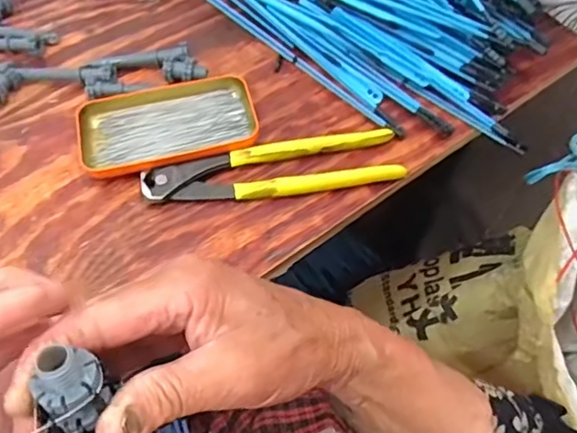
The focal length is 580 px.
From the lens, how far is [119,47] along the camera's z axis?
56.3cm

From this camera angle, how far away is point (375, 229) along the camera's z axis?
109.7 cm

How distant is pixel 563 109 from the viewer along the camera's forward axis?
35.97 inches

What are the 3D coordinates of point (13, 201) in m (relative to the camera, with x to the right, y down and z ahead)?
(-0.222, -0.012, 0.459)

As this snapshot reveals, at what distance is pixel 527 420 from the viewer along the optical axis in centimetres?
29.5

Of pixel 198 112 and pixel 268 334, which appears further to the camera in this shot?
pixel 198 112

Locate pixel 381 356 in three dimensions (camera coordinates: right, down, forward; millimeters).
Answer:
(44, 67, 277)

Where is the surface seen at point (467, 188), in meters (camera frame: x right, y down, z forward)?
(0.344, -0.054, 1.131)

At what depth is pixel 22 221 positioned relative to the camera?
0.448 m

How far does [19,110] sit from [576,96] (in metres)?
0.777

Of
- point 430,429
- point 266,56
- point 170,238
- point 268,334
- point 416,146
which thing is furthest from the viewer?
point 266,56

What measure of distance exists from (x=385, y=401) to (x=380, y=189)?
0.211 metres

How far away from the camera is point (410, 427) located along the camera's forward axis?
29.4cm

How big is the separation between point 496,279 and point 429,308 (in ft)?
0.348

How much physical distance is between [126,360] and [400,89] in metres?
0.348

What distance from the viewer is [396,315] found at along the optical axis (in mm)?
913

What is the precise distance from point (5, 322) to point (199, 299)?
7.3 cm

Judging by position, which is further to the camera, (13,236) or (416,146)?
(416,146)

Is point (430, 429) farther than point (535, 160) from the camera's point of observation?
No

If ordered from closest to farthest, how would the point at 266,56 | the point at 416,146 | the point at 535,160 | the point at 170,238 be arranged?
the point at 170,238 < the point at 416,146 < the point at 266,56 < the point at 535,160

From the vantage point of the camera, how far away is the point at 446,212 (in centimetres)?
118.1

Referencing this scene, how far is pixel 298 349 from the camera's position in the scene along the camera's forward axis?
250 mm

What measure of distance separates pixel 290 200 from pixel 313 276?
0.597 metres
